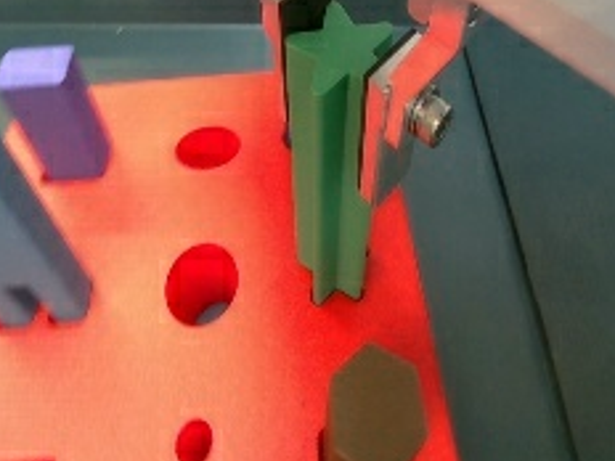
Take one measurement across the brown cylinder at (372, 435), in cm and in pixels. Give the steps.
Physical size ≈ 2.8 cm
Edges: (327, 412), (414, 456)
Size in pixels = √((414 - 327)² + (456 - 412)²) = 97 px
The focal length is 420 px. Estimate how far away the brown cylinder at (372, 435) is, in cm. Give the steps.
Depth = focal length · physical size / size in pixels = 420 · 2.8 / 97 = 12.1 cm
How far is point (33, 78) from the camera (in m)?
0.193
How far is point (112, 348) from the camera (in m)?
0.188
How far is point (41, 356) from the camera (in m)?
0.185
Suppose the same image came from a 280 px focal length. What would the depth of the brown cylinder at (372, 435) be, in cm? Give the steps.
Depth = focal length · physical size / size in pixels = 280 · 2.8 / 97 = 8.1 cm
